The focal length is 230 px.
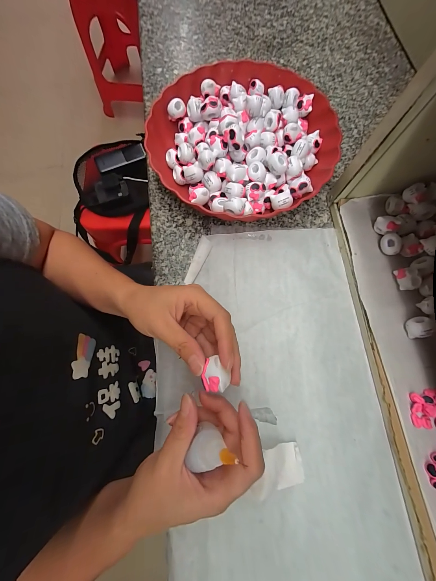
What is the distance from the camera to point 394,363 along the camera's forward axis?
246mm

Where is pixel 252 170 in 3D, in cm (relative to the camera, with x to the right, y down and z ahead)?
(4.2, -14.7, 27.5)

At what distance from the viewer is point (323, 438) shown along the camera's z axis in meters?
0.241

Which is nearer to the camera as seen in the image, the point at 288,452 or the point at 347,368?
the point at 288,452

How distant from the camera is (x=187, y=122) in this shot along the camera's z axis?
0.319m

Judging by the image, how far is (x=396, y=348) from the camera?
0.822 ft

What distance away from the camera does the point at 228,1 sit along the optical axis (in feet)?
1.390

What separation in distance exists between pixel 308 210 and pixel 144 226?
0.428 metres

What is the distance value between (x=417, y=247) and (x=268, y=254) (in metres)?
0.165

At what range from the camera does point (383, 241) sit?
27.2 cm

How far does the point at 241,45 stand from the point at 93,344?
548mm

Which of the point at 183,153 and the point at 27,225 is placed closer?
the point at 27,225

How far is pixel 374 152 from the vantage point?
21.8 cm

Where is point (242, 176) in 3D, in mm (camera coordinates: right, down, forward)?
(29, -140, 274)

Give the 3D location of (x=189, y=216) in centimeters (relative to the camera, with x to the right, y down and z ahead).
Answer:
(-4.0, -10.3, 30.9)

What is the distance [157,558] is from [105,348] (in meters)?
1.426

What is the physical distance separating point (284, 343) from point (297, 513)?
0.533 ft

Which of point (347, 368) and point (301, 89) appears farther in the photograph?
point (301, 89)

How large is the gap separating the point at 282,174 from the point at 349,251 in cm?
13.0

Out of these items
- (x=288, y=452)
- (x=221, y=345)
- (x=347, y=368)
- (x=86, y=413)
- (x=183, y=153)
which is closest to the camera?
(x=221, y=345)

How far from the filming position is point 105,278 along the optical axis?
0.236m

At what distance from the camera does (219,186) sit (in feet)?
0.959

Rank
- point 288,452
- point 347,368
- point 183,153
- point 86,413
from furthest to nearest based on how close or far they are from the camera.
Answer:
point 183,153
point 347,368
point 288,452
point 86,413
